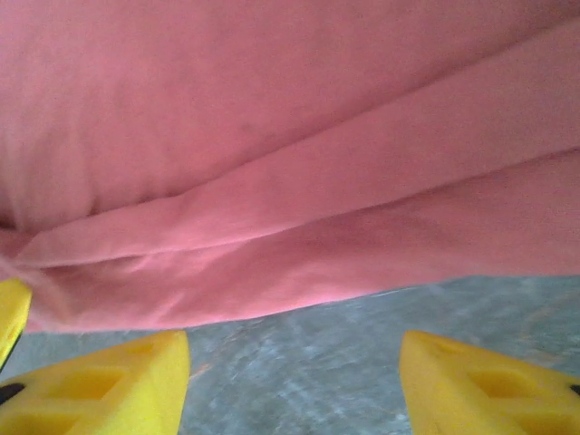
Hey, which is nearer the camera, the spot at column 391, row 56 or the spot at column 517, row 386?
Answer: The spot at column 517, row 386.
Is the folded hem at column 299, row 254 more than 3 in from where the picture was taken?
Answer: Yes.
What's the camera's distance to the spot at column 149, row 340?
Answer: 3.3 in.
